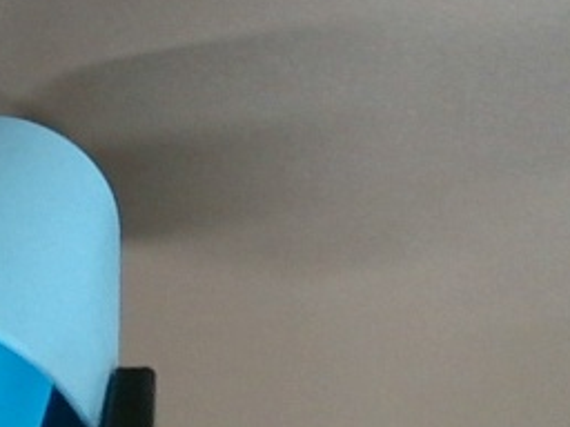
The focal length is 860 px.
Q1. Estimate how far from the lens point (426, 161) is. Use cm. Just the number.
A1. 24.9

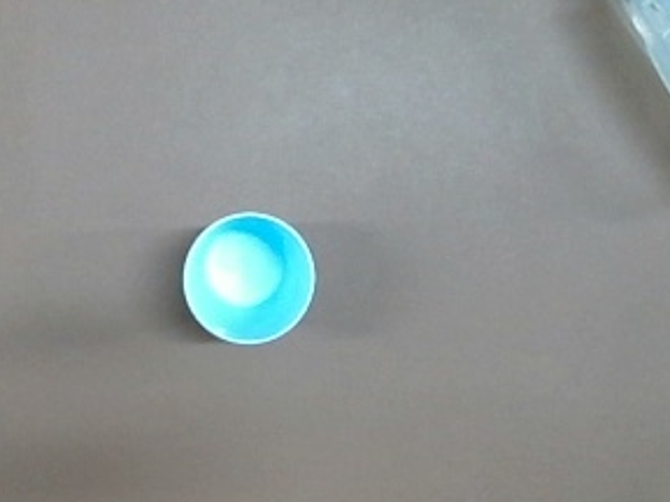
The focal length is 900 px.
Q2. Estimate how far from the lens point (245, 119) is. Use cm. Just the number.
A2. 60.1

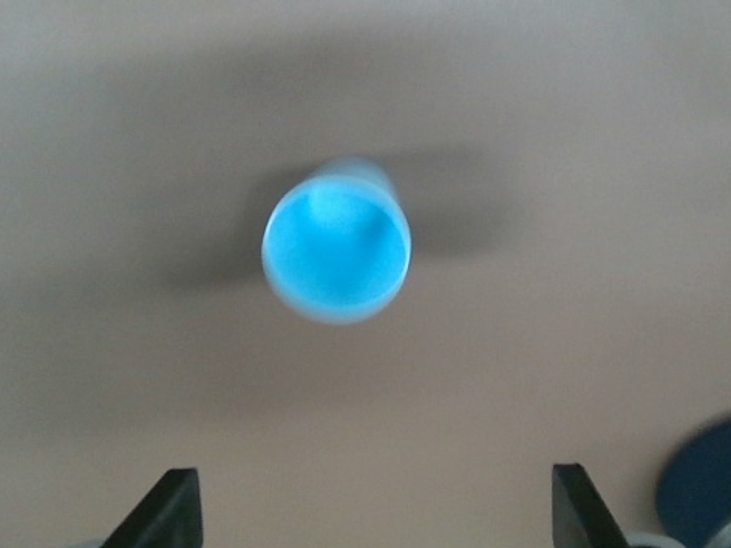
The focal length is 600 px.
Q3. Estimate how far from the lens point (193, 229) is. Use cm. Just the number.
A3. 39.7

